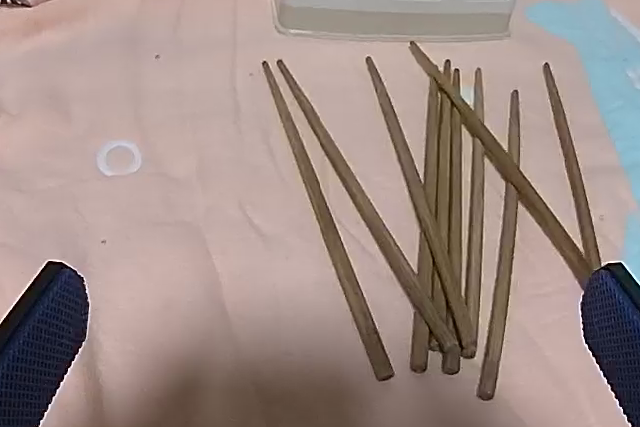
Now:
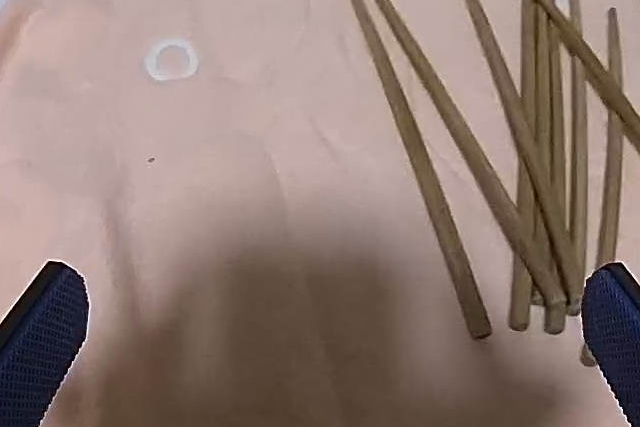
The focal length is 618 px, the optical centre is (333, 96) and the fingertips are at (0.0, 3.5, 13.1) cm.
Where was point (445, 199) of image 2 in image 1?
[353, 267]
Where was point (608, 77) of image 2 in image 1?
[506, 155]
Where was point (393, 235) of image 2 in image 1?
[315, 302]
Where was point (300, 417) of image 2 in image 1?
out of view
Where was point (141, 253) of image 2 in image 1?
[99, 321]
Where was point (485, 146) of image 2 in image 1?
[389, 222]
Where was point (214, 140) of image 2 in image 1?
[157, 226]
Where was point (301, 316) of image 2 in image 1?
[237, 371]
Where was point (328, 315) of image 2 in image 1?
[261, 368]
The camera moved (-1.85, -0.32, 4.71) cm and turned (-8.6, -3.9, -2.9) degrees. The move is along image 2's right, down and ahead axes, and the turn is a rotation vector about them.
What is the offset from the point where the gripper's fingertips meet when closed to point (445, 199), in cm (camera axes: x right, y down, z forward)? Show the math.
Same point in image 1: (353, 267)
Lens distortion: small
With the camera's turn undone = (353, 267) rotated by (8.6, 3.9, 2.9) degrees = (388, 173)
Disparity in x = 388 - 445 = -57 px
Pixels from centre = 388 - 333 = 55 px
Depth = (focal length · move right - pixels from centre · move ahead) / disparity = (618 · (-1.85) - 55 · 4.71) / (-57) = (-1143.3 - 259.05) / (-57) = -1402.35 / (-57) = 24.6 cm
Right of the camera ≈ 4.6 cm
Down from the camera ≈ 4.2 cm
From the fingertips = (right, down, depth) - fingertips = (4.6, 4.2, 24.6) - (0.0, 3.5, 13.1) = (4.6, 0.7, 11.5) cm
Between the fingers? no
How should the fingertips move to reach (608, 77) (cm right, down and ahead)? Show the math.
Same point in image 1: (506, 155)
Lens distortion: too large to triangulate
Depth by eye ≈ 30.2 cm
Right of the camera ≈ 14.4 cm
Down from the camera ≈ -1.0 cm
From the fingertips = (right, down, depth) - fingertips = (14.4, -1.0, 30.2) - (0.0, 3.5, 13.1) = (14.4, -4.5, 17.1) cm
Between the fingers? no
